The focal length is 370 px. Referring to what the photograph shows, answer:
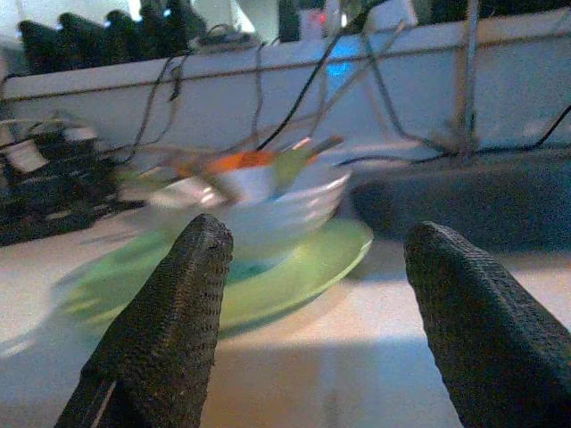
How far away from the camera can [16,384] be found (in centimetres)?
21.2

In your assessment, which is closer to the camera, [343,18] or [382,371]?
[382,371]

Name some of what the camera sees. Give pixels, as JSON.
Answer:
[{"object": "bowl", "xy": [260, 201]}]

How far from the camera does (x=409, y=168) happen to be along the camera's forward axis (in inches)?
24.76

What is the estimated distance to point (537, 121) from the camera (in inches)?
25.50

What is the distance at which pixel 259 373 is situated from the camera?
0.20m

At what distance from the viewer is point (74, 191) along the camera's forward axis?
0.51m

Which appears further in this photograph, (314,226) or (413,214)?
(413,214)

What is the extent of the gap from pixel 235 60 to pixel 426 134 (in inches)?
14.36

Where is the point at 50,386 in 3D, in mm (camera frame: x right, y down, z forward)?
(-140, 100, 209)

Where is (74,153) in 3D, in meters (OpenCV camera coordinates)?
(-0.370, -0.107, 0.614)

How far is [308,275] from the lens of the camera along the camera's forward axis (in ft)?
0.83

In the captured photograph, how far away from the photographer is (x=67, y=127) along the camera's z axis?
2.297 feet

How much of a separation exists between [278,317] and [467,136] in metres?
0.51

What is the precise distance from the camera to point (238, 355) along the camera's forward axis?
207mm

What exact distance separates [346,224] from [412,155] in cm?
39.7

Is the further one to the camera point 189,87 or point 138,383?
point 189,87

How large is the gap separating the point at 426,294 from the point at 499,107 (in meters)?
0.69
